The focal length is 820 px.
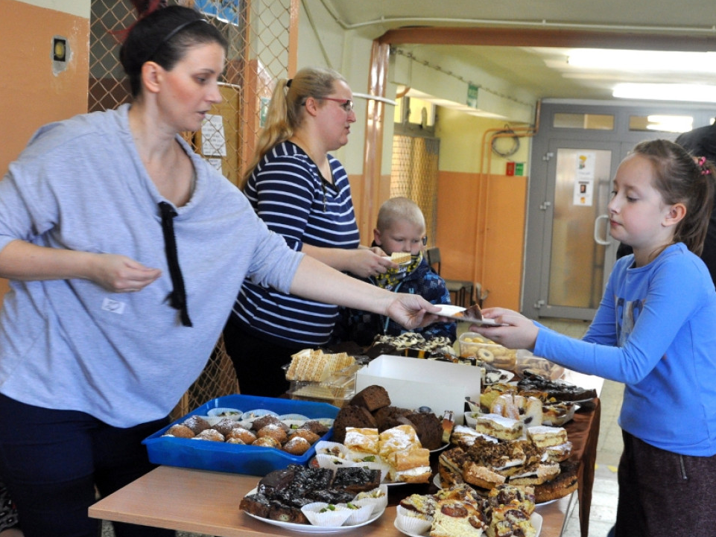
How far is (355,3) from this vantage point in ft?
16.9

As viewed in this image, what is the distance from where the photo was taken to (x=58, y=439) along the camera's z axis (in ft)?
5.64

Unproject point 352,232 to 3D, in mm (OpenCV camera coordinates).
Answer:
(-18, -124, 2780)

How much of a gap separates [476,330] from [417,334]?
85cm

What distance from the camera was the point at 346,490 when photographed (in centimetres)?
164

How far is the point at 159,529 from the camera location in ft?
6.40

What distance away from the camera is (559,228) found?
451 inches

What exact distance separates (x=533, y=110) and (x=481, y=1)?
618cm

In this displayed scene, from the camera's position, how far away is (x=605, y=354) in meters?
2.01

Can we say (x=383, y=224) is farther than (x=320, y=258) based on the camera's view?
Yes

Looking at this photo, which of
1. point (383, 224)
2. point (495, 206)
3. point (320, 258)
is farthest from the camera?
point (495, 206)

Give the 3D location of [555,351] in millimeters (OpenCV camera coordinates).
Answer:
(492, 206, 2036)

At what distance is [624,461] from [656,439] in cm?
19

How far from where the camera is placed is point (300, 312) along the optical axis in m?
2.61

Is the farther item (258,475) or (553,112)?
(553,112)

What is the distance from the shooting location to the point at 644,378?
2144 millimetres

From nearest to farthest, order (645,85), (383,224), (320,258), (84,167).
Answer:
1. (84,167)
2. (320,258)
3. (383,224)
4. (645,85)

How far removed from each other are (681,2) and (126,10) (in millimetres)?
3246

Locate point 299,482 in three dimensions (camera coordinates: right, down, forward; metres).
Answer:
(-0.12, 0.43, 1.64)

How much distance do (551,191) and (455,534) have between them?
10.3 meters

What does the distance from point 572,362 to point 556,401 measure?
436 millimetres

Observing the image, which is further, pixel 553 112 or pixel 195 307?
pixel 553 112

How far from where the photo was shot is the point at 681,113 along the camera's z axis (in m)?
10.9
